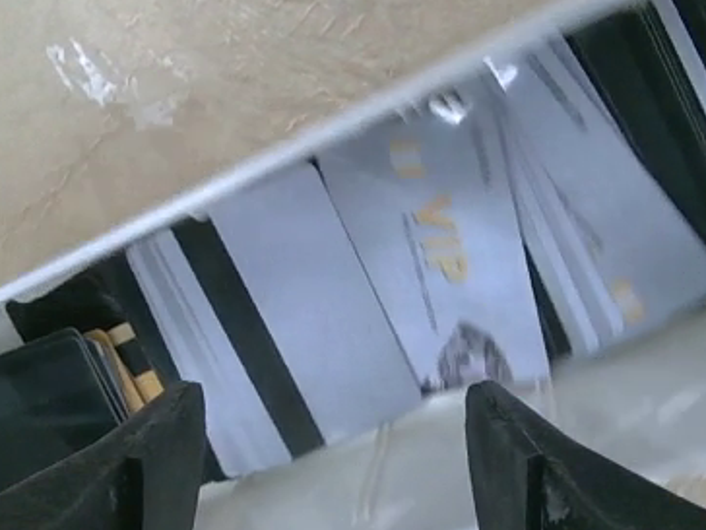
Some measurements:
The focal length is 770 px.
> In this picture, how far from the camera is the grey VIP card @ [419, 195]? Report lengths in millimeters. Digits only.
236
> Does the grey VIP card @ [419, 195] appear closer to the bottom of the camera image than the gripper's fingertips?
no
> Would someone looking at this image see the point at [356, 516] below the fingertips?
yes
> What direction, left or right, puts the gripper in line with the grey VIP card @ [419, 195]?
right
